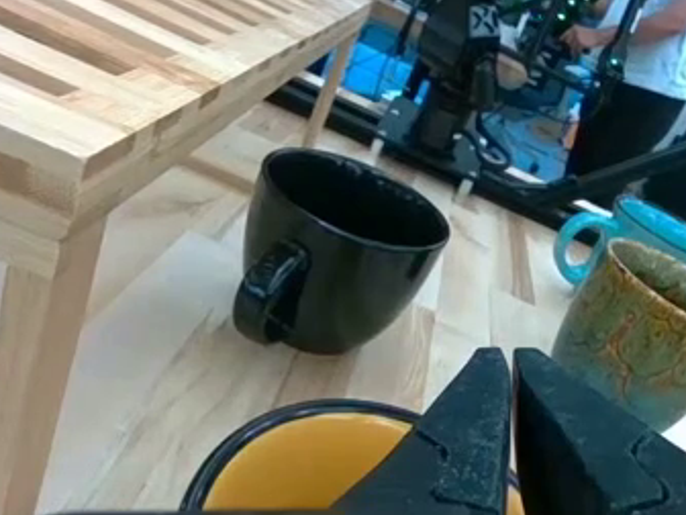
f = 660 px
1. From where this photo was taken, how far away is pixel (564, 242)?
0.629 m
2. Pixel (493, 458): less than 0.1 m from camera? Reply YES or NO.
YES
